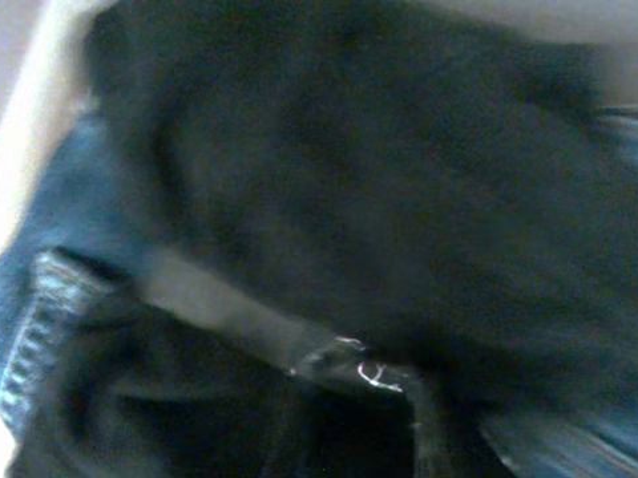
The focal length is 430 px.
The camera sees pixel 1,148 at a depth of 12.8 cm.
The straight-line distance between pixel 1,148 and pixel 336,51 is 10.1 cm.
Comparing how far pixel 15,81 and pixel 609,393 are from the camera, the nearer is pixel 609,393.
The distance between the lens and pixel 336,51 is 10.1 cm.
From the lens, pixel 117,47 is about 10.9 cm away.
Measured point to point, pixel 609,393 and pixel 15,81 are 16.8 cm apart.
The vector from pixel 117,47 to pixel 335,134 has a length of 6.0 cm.
